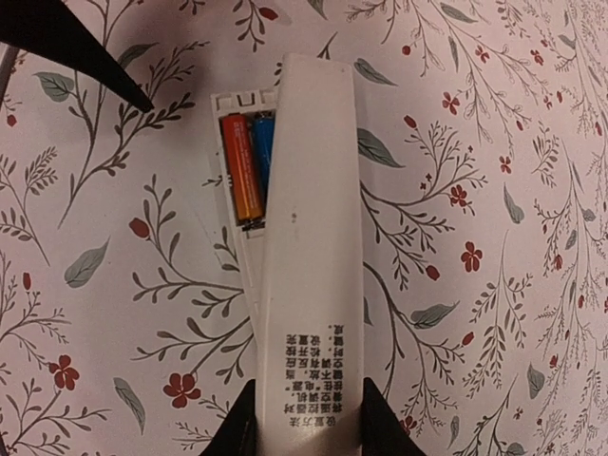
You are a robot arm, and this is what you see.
Question: Which has the lower depth value, the spot at (349,421) or the spot at (165,84)? Reply in plain English.
Answer: Going with the spot at (349,421).

Question: Compare the spot at (145,423) with the spot at (499,81): which one is closer to the camera? Reply in plain English.
Answer: The spot at (145,423) is closest.

Question: Tell me how far into the scene the spot at (284,156) sits, measured from the camera. No need to be exact. Reply in plain English.
Answer: 97 millimeters or so.

Question: What's the distance from my viewpoint to the spot at (547,130)? No need to be exact. Reply in plain English.
Answer: Estimated at 196 millimeters.

Question: Find the real distance, not the image one, between the spot at (145,423) and the spot at (54,268). No need to be exact. Reply in plain English.
Answer: About 87 millimeters, straight-line.

Question: please estimate depth for the spot at (54,268)
No need to be exact. Reply in plain English.
Answer: Somewhere near 123 millimeters.

Question: If I drew a straight line from the spot at (349,421) to the spot at (284,156), how long would it be? No need to be exact. Reply in plain English.
Answer: They're about 77 millimeters apart.

